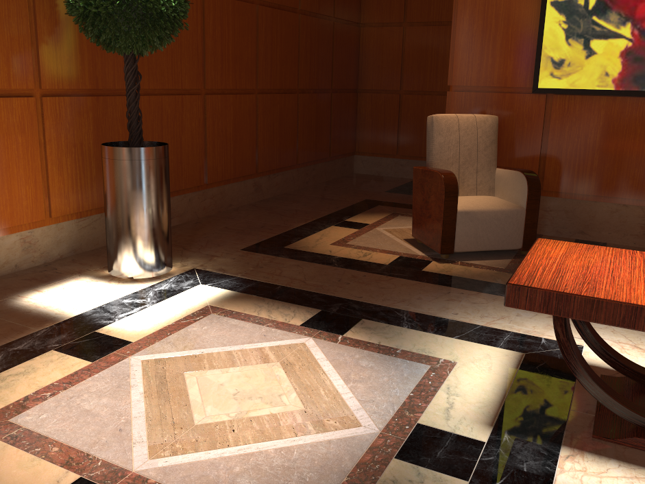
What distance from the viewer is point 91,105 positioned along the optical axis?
13.1 feet

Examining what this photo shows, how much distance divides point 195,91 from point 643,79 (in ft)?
11.1

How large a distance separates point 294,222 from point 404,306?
2.05 meters

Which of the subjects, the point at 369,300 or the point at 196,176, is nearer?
the point at 369,300

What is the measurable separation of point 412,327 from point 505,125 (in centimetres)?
252

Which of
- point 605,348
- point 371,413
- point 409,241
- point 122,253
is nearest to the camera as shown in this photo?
point 371,413

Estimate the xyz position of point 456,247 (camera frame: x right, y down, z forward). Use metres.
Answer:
(0.92, 0.03, 4.19)

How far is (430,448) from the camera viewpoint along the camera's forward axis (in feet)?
6.71

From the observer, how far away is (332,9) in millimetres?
6785

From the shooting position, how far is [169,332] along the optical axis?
2.90 metres

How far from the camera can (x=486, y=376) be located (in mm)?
2551

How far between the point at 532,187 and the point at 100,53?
307 centimetres

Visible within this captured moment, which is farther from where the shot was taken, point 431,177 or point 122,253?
point 431,177

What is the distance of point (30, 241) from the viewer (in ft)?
12.4

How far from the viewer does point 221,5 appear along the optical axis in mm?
5025

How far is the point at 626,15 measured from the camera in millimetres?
4289

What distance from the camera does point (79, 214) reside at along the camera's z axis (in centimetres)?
406

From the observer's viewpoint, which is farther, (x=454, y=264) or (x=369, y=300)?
(x=454, y=264)

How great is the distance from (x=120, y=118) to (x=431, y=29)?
14.1 feet

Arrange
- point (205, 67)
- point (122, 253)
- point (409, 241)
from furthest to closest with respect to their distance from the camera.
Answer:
point (205, 67)
point (409, 241)
point (122, 253)

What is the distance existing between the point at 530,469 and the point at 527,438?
0.18m

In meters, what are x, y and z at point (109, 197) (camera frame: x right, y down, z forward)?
(-1.25, -0.26, 3.56)

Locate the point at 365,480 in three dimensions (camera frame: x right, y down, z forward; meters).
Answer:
(0.13, 0.73, 1.87)
